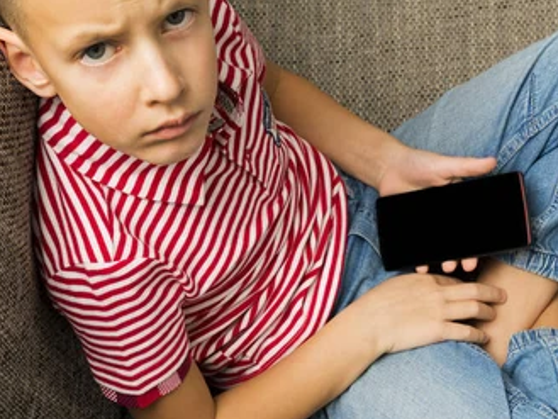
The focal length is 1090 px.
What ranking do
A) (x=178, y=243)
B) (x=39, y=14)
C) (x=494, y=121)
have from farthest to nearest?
1. (x=494, y=121)
2. (x=178, y=243)
3. (x=39, y=14)

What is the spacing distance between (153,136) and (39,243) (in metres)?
0.16

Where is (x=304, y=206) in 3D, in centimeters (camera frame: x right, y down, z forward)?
(3, 0, 107)

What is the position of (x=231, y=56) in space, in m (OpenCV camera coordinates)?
(-0.04, -0.14, 1.02)

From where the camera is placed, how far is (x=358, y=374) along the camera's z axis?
3.36 feet

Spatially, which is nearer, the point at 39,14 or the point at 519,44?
the point at 39,14

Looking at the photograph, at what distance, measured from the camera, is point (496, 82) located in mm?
1097

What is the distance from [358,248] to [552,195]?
0.66 feet

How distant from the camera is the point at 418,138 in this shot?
1.16 meters

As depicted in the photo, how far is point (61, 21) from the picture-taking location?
757 mm

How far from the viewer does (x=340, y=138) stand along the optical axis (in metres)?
1.14

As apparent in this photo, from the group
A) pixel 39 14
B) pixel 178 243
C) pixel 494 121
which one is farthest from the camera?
pixel 494 121

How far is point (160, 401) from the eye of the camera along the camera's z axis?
0.96m

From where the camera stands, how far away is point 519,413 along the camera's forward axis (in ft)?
3.23

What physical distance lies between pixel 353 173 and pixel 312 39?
202 millimetres

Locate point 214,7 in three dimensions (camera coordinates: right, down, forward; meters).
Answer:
(-0.06, -0.19, 1.01)

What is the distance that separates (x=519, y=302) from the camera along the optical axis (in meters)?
1.08

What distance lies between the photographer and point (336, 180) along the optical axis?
1.12 metres

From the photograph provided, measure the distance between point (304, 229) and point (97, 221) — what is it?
10.2 inches

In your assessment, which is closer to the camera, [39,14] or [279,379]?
[39,14]

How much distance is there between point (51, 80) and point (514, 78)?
486 mm

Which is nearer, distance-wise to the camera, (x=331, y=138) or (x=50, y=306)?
(x=50, y=306)

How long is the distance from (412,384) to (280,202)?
0.68ft
